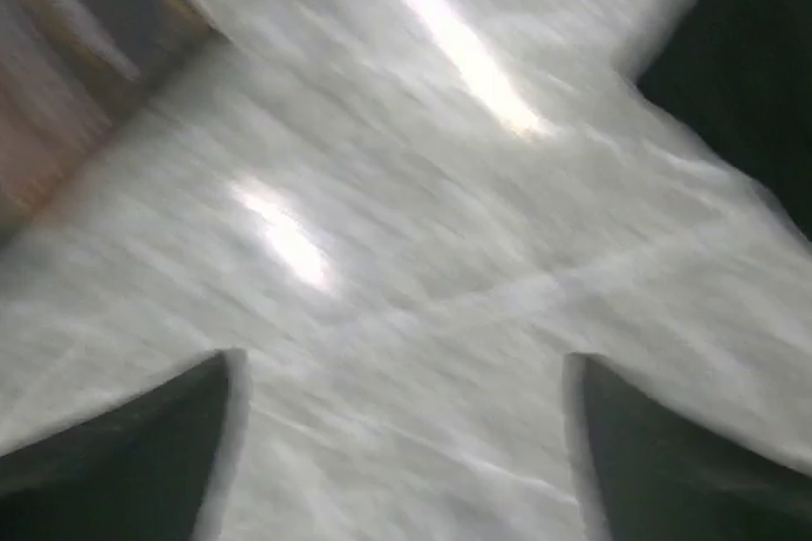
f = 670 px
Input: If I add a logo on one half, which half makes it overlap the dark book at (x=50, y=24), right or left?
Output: left
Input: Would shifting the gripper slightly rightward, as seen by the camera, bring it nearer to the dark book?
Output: no
